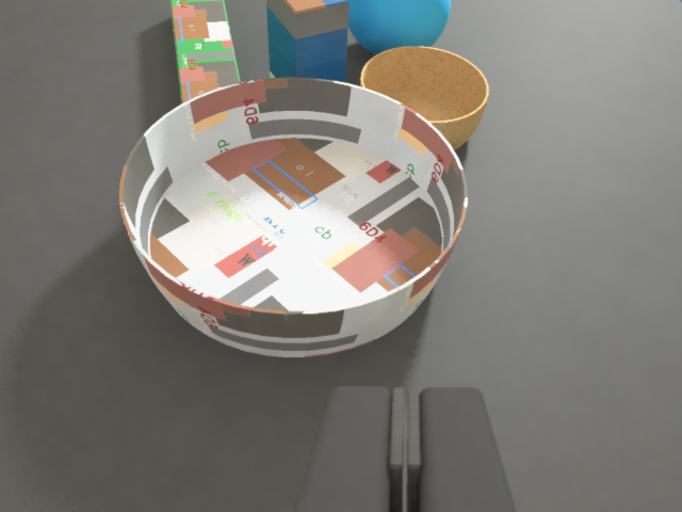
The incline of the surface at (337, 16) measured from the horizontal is 90 deg.
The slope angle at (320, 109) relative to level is 81 deg.
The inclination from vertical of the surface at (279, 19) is 0 deg.
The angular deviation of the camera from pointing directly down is 41 deg.
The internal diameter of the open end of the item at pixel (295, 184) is 0.127 m.
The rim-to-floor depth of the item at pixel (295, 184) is 0.029 m.
